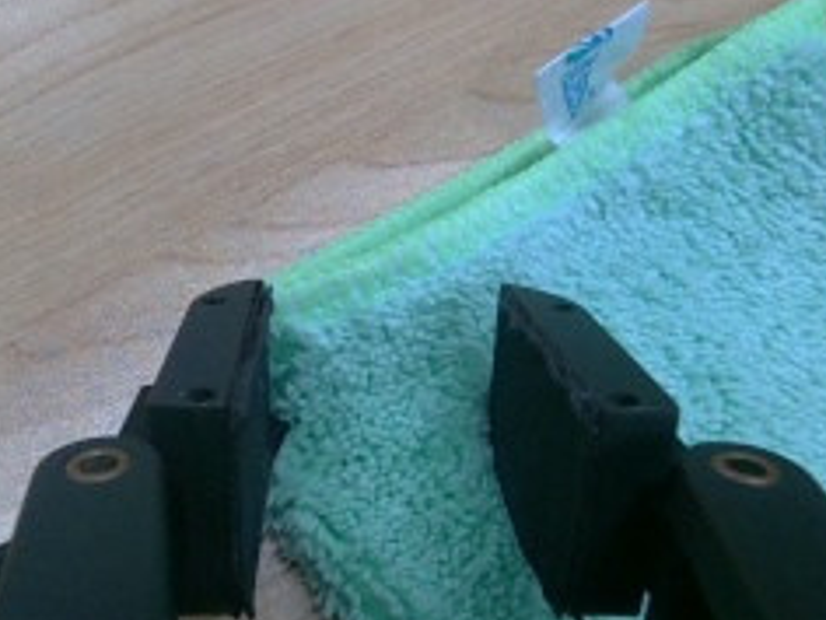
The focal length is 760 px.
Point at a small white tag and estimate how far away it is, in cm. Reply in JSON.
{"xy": [582, 92], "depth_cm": 13.0}
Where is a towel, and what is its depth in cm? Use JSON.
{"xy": [743, 218], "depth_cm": 12.3}
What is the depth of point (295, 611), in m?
0.097
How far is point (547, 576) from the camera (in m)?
0.083
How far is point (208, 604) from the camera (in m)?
0.078
